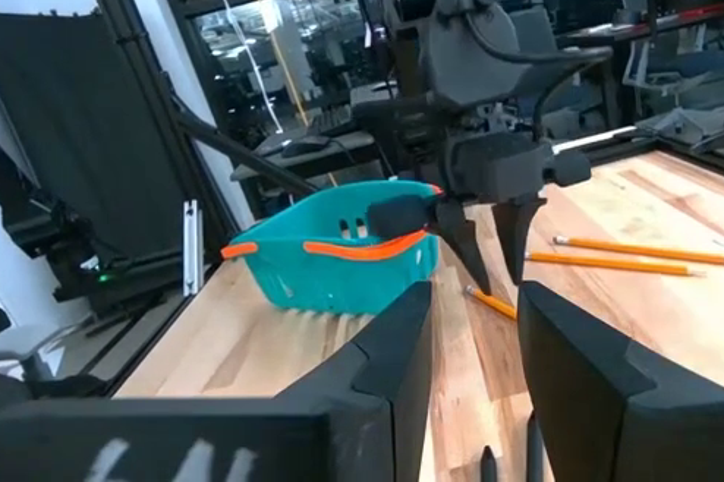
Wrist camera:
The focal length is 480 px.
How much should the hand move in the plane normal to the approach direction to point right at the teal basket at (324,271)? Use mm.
left 118 millimeters, down 158 millimeters
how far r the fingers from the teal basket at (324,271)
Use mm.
382 millimeters
